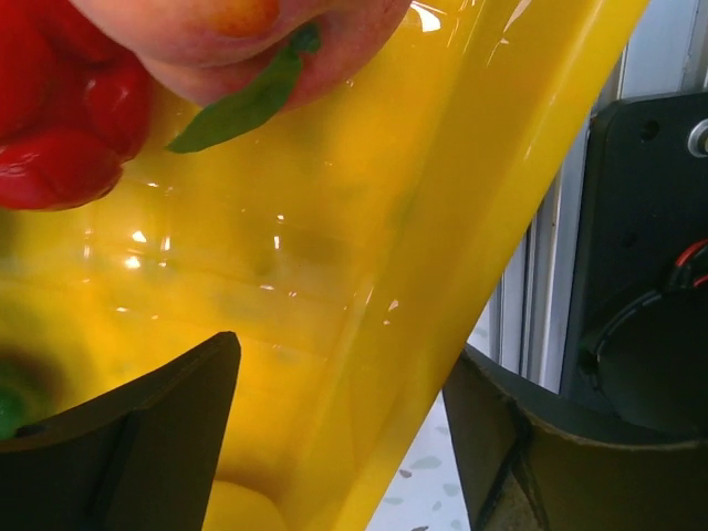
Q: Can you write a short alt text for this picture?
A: A robot's gripper reaches over a glossy yellow container holding a peach-like fruit with a green leaf and a shiny red item.
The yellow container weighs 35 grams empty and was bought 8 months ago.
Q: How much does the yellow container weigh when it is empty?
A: The yellow container weighs 35 grams when empty.
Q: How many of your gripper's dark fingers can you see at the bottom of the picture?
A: There are two dark gripper fingers in view.
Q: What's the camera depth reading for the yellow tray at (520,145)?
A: Approx. 10.0 cm
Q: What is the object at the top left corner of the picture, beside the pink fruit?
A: It is a shiny red object that looks like a bell pepper.
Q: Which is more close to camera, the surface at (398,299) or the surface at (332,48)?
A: The surface at (332,48)
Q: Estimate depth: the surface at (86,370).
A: Approx. 18.7 cm
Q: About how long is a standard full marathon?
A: About 42 kilometres
